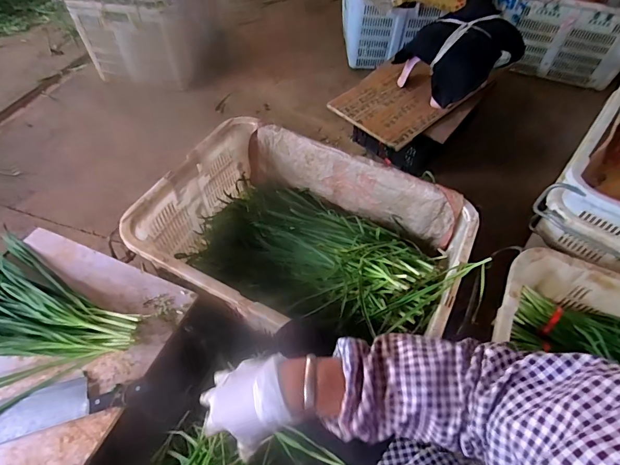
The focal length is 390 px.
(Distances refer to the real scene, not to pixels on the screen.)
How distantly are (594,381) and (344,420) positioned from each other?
201 millimetres

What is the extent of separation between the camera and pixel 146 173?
4.819 ft

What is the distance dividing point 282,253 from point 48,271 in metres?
0.48

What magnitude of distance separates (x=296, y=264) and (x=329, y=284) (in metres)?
0.09

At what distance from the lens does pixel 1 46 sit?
1965 mm

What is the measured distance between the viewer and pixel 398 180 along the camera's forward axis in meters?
0.91

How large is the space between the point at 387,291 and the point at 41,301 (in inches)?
25.90

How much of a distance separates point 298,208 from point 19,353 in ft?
2.04

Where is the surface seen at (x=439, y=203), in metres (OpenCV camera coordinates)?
(0.296, -0.066, 0.894)

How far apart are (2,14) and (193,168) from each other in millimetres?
2033

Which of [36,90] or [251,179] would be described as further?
[36,90]

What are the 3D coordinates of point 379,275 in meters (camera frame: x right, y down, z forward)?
(0.145, 0.090, 0.821)

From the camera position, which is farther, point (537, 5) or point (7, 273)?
point (537, 5)

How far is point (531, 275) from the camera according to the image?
818mm

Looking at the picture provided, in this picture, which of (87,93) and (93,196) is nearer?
(93,196)

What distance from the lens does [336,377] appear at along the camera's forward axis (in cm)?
38.2

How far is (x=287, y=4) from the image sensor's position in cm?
213.6

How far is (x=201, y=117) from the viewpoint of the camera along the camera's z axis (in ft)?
5.38

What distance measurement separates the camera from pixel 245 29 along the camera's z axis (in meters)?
2.02

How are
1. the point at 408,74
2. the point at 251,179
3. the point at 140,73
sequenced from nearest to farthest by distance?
the point at 251,179
the point at 408,74
the point at 140,73

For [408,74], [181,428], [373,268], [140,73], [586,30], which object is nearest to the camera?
[181,428]

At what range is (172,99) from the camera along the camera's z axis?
166.9cm

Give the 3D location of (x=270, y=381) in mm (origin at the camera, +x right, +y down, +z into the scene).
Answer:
(-38, 144, 376)
